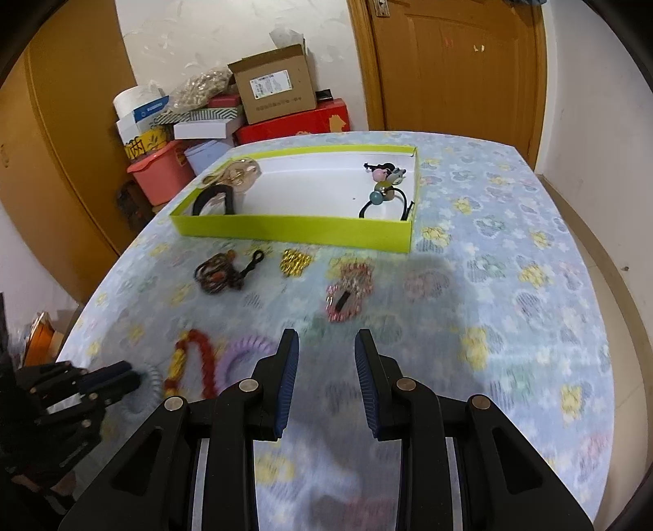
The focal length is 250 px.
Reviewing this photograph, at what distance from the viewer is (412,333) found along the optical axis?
0.150m

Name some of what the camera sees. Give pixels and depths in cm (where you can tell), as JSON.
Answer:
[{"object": "wooden door", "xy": [457, 65]}, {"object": "hair clip", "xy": [349, 292], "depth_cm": 18.0}, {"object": "pale blue flowered cloth", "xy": [510, 286], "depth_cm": 15.3}]

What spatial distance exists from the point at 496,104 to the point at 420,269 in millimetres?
1109

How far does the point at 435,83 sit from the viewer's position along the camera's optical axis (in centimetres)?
68.6

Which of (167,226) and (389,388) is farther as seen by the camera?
(167,226)

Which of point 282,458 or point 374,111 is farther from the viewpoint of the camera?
point 374,111

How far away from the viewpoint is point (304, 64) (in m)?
0.591

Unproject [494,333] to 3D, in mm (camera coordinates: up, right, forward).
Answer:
(-40, 112, 135)

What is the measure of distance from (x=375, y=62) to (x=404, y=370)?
99.8cm

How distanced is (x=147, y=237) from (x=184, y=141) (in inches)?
25.88

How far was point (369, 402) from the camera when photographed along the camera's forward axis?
8.0cm

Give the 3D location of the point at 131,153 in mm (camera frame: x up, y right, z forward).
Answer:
(448, -721, 648)

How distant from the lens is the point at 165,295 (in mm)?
216

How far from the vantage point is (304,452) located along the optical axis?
0.372 ft

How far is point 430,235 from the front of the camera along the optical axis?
20.3cm

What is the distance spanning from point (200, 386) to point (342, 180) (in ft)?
0.843

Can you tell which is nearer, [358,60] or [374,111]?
[358,60]

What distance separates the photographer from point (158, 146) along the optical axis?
0.665 m
